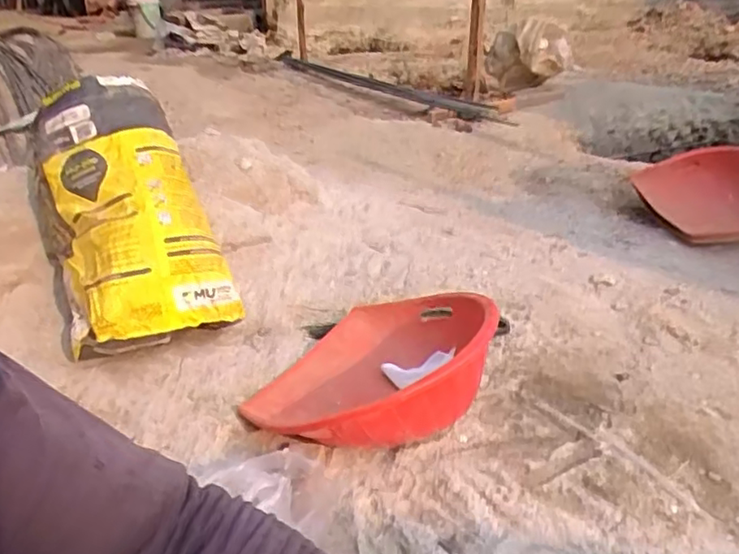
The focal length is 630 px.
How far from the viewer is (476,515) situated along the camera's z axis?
3.092 ft

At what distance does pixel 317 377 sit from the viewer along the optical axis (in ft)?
4.104

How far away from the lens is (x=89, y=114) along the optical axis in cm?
151.7

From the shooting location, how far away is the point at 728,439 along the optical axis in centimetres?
106.7

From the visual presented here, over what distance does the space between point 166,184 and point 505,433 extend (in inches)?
36.10

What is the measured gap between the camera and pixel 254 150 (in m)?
2.084

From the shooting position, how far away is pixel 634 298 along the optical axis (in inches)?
60.10

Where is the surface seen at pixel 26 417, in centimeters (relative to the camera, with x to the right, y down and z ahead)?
(-17.0, 6.9, 31.4)

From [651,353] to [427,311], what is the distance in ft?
1.507

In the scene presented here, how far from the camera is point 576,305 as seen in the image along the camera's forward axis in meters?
1.447

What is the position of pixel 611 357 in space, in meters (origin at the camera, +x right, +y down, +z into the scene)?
(0.479, 0.160, 1.257)

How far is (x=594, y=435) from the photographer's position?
1072 millimetres

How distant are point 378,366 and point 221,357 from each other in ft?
1.211

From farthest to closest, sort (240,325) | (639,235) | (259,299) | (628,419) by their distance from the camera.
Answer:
(639,235) → (259,299) → (240,325) → (628,419)

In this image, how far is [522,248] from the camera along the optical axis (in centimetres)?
185.4

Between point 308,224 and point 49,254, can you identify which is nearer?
point 49,254

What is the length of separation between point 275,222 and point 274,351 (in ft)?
2.046

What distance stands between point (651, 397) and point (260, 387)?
0.744 m

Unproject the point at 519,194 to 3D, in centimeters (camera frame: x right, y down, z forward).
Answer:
(54.3, -29.9, 230.0)

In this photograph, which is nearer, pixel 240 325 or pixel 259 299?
pixel 240 325

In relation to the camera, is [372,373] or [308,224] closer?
[372,373]

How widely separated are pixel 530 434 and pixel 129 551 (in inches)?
33.44

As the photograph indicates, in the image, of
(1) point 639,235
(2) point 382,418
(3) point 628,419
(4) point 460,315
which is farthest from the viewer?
(1) point 639,235
